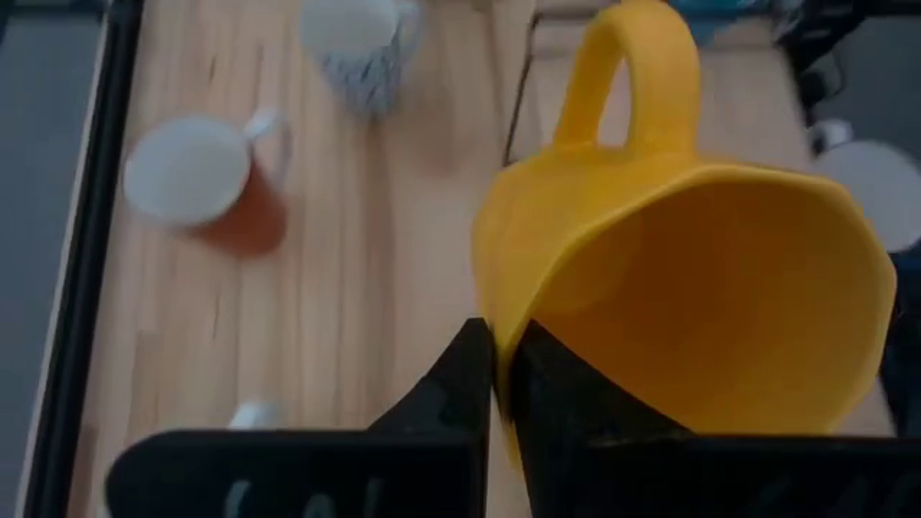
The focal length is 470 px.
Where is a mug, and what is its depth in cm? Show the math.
Location: (203, 187)
Edge pixels: (202, 239), (211, 119)
Apparent span = sqrt((211 - 202)^2 + (239 - 119)^2) = 120 px
Actual span: about 9.3 cm
Distance = focal length * actual span / apparent span = 470 * 9.3 / 120 = 36.4 cm
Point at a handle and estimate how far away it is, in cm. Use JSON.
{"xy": [638, 33], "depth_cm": 9.5}
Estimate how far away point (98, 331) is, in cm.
42.3
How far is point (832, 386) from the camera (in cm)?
11.3
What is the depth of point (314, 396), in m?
0.42
